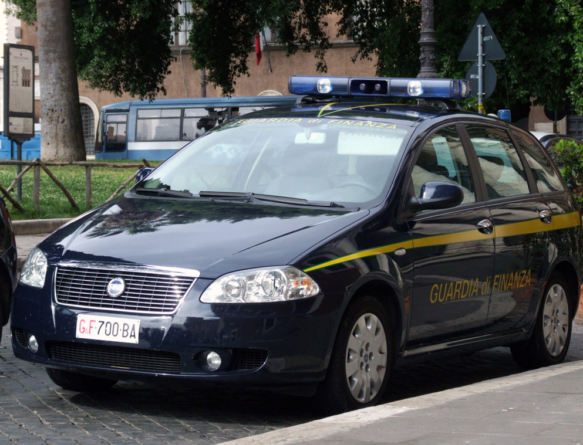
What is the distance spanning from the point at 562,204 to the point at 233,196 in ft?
8.62

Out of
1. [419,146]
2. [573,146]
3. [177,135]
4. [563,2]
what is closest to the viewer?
[419,146]

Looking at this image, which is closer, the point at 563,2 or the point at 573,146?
the point at 573,146

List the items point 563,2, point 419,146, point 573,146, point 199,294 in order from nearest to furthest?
point 199,294
point 419,146
point 573,146
point 563,2

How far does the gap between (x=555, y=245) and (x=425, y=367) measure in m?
1.22

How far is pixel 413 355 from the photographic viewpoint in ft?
18.1

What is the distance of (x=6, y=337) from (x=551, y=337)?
12.7 feet

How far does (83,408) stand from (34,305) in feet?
2.04

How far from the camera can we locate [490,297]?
611 centimetres

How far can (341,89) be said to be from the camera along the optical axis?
22.8 ft

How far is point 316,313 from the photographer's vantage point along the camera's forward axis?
4736 millimetres

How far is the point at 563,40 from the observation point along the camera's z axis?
82.2 feet

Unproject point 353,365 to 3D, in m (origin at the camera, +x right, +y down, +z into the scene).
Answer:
(0.31, 0.72, 5.02)

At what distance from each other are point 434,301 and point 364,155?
3.04ft

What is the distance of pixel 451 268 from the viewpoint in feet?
18.8

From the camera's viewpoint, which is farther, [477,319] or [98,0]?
[98,0]

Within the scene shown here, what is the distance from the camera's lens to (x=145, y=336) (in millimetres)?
4696

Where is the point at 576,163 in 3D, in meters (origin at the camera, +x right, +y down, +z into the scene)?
(2.77, -0.58, 9.75)

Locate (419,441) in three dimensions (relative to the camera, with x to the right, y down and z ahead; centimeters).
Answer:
(51, 87, 399)

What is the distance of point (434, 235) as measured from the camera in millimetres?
5637

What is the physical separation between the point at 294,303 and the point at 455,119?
85.5 inches

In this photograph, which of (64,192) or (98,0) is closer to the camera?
(64,192)

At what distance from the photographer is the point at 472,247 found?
5.93 metres
